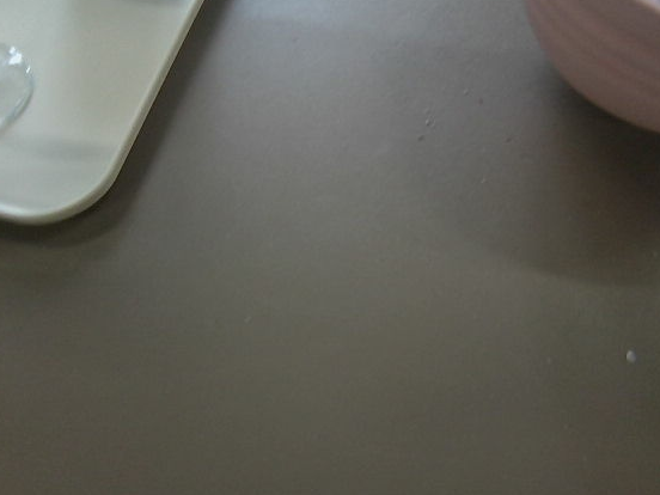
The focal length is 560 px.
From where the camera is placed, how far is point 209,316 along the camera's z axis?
0.233 m

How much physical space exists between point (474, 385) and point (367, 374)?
0.042 m

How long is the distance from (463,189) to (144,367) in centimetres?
16.1

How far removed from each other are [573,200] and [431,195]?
67 millimetres

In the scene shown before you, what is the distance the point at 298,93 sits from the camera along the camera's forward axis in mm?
297

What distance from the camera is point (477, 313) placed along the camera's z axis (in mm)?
229

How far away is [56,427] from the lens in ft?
0.691

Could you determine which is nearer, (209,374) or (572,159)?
(209,374)

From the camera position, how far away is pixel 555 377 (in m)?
0.214

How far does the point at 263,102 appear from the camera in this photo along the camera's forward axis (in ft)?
0.971

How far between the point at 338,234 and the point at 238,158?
0.224ft

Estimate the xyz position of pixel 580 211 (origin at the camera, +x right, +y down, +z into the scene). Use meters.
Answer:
(0.117, -0.017, 0.256)

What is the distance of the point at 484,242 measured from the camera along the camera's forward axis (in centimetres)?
24.8

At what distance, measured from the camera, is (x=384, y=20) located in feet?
1.046

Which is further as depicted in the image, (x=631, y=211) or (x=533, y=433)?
(x=631, y=211)

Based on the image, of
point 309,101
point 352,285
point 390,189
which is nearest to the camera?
point 352,285

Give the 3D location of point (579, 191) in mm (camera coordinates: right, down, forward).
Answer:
(119, -26, 261)

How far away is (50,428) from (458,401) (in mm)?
154

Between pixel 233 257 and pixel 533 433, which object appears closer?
pixel 533 433

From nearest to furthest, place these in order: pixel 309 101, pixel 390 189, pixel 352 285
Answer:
1. pixel 352 285
2. pixel 390 189
3. pixel 309 101

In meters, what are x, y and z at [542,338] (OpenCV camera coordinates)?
(0.086, 0.037, 0.223)

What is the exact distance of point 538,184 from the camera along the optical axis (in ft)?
0.865

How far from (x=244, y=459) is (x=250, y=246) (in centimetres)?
9.1
